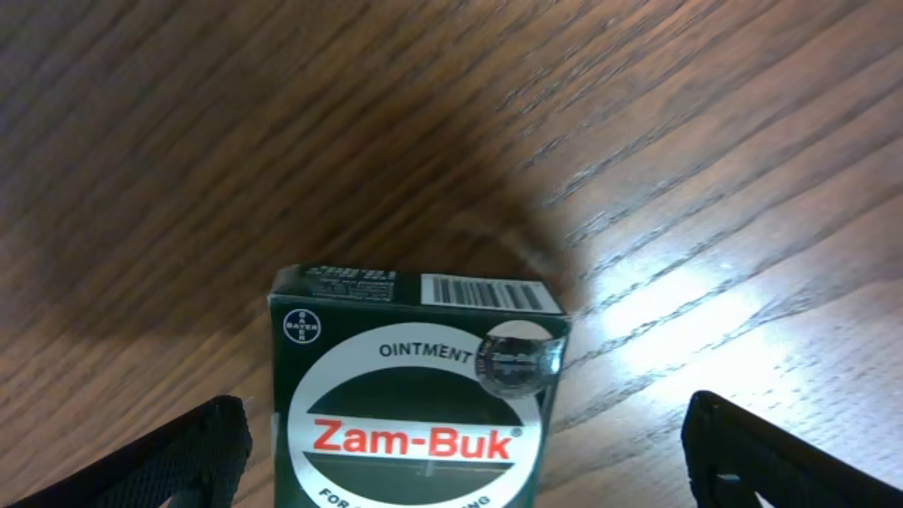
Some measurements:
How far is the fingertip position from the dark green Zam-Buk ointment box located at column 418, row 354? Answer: roughly 0.015 metres
